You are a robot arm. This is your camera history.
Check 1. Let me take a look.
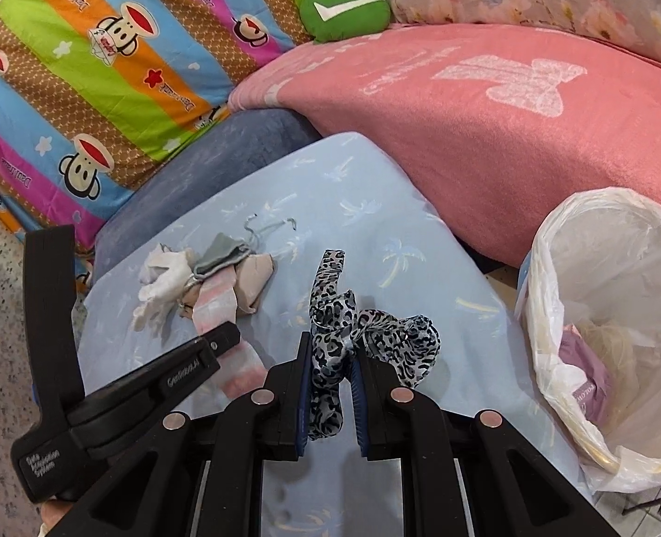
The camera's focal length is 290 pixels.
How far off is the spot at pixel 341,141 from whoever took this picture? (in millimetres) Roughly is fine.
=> 420 mm
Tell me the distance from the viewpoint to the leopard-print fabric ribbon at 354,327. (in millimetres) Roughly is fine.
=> 122 mm
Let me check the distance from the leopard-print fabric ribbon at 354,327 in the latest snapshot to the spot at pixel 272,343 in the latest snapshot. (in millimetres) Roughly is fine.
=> 140 mm
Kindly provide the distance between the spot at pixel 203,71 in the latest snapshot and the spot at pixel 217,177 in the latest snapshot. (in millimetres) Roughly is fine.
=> 492 mm
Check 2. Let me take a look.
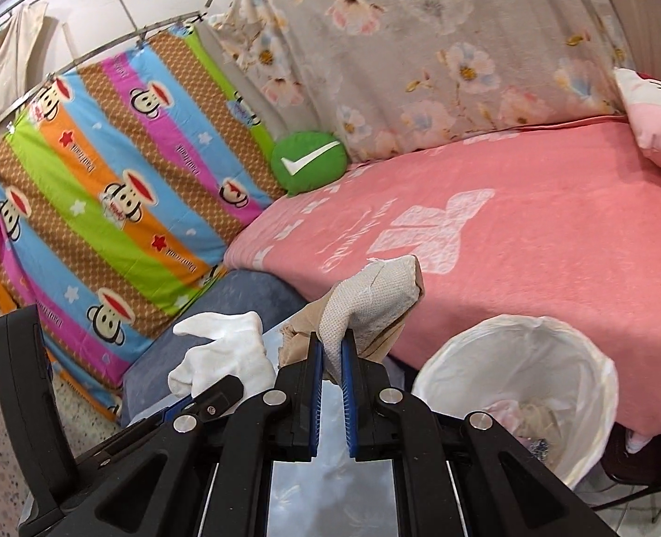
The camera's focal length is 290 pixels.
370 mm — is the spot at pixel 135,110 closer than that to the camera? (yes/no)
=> No
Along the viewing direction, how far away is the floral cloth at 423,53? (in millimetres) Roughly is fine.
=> 677 mm
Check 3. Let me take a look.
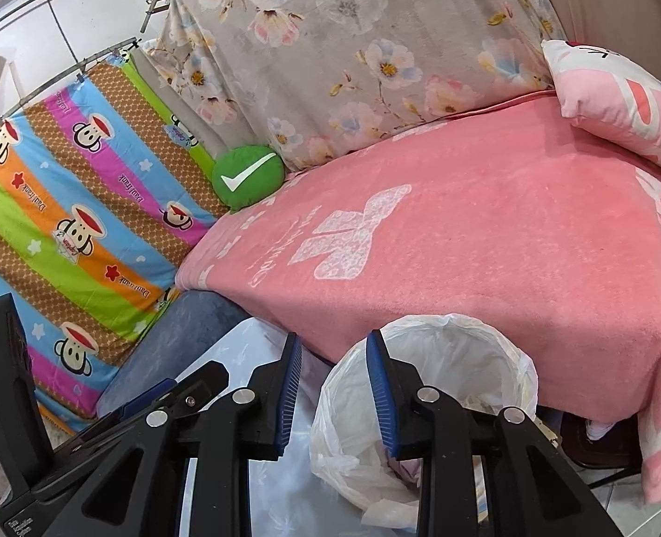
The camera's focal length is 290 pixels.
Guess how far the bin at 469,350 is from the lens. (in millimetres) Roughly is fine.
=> 332 mm
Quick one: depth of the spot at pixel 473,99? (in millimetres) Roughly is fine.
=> 657 mm
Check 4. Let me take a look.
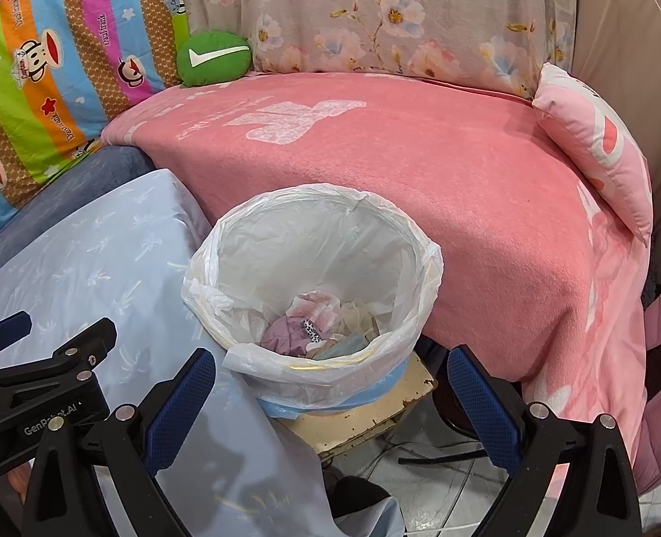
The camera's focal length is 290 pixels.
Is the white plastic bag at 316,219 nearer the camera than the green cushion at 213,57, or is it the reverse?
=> The white plastic bag
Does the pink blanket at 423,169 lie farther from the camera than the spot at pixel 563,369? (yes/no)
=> Yes
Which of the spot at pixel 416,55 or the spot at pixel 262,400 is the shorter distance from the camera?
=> The spot at pixel 262,400
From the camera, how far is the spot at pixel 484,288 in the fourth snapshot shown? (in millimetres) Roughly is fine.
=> 307 mm
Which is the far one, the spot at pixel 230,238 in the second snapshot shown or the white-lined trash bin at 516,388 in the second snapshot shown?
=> The spot at pixel 230,238 in the second snapshot shown
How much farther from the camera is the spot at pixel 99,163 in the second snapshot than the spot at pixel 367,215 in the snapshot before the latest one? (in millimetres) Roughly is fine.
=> 172 mm
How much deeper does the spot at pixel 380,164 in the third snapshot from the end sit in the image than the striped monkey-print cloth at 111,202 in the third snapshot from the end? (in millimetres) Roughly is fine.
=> 274 mm
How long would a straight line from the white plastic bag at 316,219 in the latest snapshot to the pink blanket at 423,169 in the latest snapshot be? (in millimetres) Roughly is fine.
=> 161 mm
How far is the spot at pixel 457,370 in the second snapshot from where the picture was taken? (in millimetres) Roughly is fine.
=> 361 mm
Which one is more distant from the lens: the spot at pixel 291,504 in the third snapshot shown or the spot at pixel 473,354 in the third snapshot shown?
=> The spot at pixel 473,354 in the third snapshot shown
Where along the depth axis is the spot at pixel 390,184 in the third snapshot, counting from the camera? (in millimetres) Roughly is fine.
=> 634 mm
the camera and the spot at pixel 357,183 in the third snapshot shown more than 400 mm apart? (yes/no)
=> Yes
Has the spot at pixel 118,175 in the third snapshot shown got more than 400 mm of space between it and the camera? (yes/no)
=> Yes
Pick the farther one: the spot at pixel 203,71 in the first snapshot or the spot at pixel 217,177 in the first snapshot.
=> The spot at pixel 203,71 in the first snapshot
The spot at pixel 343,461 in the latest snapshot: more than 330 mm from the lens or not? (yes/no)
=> Yes
